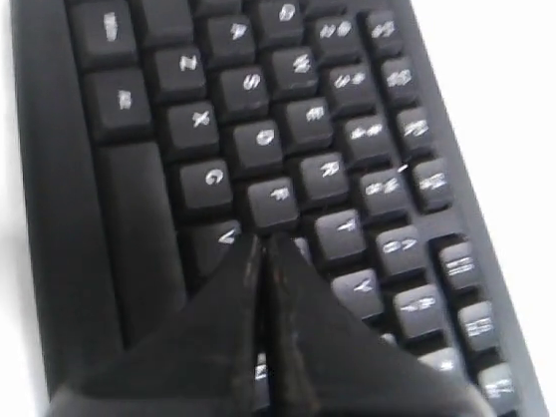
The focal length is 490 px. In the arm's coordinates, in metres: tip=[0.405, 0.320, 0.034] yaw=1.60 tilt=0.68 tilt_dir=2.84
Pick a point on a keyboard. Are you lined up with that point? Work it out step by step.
Keyboard: pixel (216, 88)
Where the gripper would land if it went straight down: (239, 295)
Gap right in the picture ≈ -0.009 m
Gap up in the picture ≈ 0.064 m
Picture right, in the arm's axes = (cos(yaw), sin(yaw)) = (cos(1.60), sin(1.60)) = (-0.029, 1.000)
Picture up, in the arm's axes = (-sin(yaw), cos(yaw)) = (-1.000, -0.029)
Move = gap right × picture right + gap up × picture up = -0.009 × (-0.029, 1.000) + 0.064 × (-1.000, -0.029) = (-0.064, -0.011) m
Goal = tip + move = (0.405, 0.320) + (-0.064, -0.011) = (0.341, 0.309) m
Distance to move = √((-0.064)² + (-0.011)²) = 0.065 m
Lined up (within 0.02 m)? 0.065 ≥ 0.02, so no
